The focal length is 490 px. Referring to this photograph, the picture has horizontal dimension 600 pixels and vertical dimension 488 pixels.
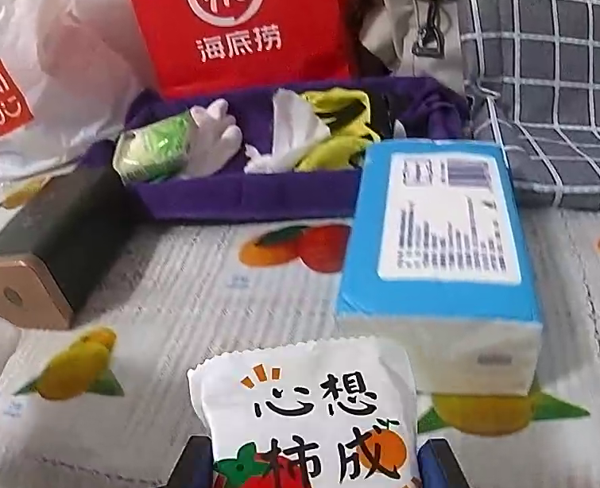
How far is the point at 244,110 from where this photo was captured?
530 millimetres

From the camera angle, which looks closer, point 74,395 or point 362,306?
point 362,306

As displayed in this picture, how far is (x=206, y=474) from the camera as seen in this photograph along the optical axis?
0.323 ft

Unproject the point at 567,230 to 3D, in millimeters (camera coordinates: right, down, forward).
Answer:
(183, -15, 303)

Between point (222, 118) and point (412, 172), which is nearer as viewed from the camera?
point (412, 172)

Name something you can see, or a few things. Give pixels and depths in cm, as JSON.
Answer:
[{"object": "grey checked cushion", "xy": [579, 48], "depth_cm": 37.9}, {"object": "blue tissue pack", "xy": [436, 254], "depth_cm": 21.8}, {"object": "purple tray", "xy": [245, 195], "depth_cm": 35.9}, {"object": "beige pouch", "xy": [408, 8], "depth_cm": 46.7}, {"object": "white sachet", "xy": [309, 461], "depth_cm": 10.3}]

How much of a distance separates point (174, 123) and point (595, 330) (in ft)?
1.196

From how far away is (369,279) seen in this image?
21.3cm

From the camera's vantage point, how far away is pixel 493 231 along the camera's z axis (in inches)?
8.87

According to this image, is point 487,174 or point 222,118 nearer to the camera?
point 487,174

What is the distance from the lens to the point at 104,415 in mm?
248

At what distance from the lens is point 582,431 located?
18.7 cm

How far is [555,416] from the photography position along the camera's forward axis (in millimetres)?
197

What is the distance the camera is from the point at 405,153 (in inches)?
11.65

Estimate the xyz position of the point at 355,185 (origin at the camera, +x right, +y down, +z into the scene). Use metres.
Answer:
(0.039, -0.041, 0.342)

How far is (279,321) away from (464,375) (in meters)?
0.115

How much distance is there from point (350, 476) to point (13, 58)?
1.802ft

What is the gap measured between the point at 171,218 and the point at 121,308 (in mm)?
89
